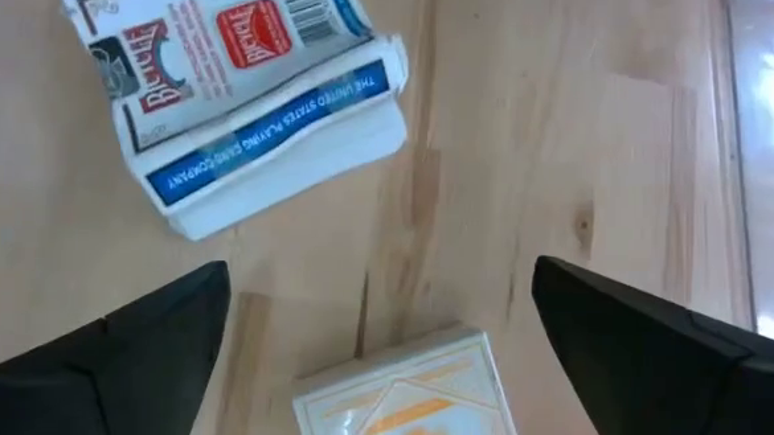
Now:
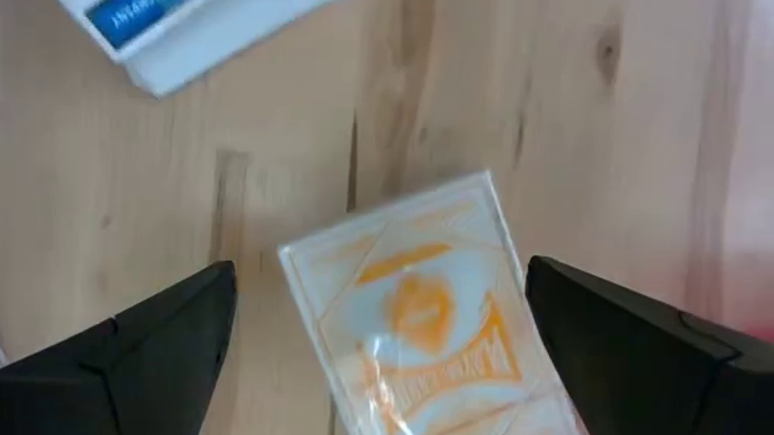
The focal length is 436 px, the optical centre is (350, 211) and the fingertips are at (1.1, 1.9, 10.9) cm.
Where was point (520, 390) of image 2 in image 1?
out of view
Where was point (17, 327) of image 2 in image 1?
out of view
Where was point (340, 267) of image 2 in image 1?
[350, 420]
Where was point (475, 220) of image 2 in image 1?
[474, 379]
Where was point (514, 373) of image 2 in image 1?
out of view
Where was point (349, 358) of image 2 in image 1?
out of view
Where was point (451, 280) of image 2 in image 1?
out of view
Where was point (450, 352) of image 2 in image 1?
out of view
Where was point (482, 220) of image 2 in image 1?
[480, 380]
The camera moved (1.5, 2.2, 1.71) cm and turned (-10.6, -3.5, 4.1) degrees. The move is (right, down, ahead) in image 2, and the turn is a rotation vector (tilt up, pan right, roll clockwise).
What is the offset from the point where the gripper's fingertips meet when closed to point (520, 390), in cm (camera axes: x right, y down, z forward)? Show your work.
Same point in image 1: out of view, so can't triangulate
Depth by eye ≈ 13.2 cm
Right of the camera = (x - centre x) × depth / focal length = (520 - 350) × 13.2 / 436 = 5.1 cm
Down from the camera = (y - centre y) × depth / focal length = (390 - 211) × 13.2 / 436 = 5.4 cm
Offset = (right, down, depth) - fingertips = (5.1, 5.4, 13.2) - (1.1, 1.9, 10.9) = (4.0, 3.5, 2.3) cm
Between the fingers? no
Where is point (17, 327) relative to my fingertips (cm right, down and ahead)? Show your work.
Same point in image 1: out of view, so can't triangulate
Depth by eye ≈ 14.1 cm
Right of the camera = (x - centre x) × depth / focal length = (17 - 350) × 14.1 / 436 = -10.8 cm
Down from the camera = (y - centre y) × depth / focal length = (327 - 211) × 14.1 / 436 = 3.8 cm
Offset = (right, down, depth) - fingertips = (-10.8, 3.8, 14.1) - (1.1, 1.9, 10.9) = (-11.9, 1.9, 3.2) cm
Between the fingers? no
